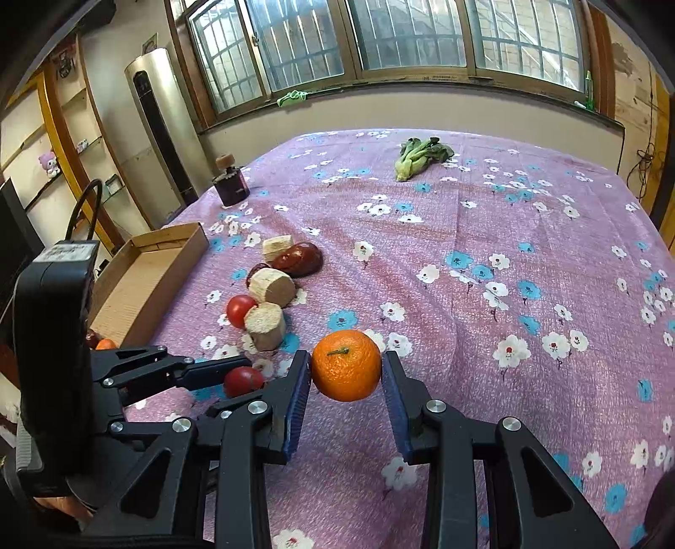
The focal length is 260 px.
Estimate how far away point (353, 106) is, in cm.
110.4
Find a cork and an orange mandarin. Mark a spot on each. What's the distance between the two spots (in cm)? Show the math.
Cork: at (225, 161), depth ≈ 38.8 cm
Orange mandarin: at (347, 365), depth ≈ 11.5 cm
Offset across the image ≈ 34.0 cm
Depth offset = 38.8 − 11.5 = 27.3 cm
Straight-line distance = √(offset across the image² + depth offset²) = √(34.0² + 27.3²) = 43.6 cm
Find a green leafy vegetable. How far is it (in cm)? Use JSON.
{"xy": [418, 158], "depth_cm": 36.0}
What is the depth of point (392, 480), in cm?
11.8
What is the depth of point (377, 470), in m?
0.124
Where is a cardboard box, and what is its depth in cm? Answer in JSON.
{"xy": [146, 279], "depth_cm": 31.4}
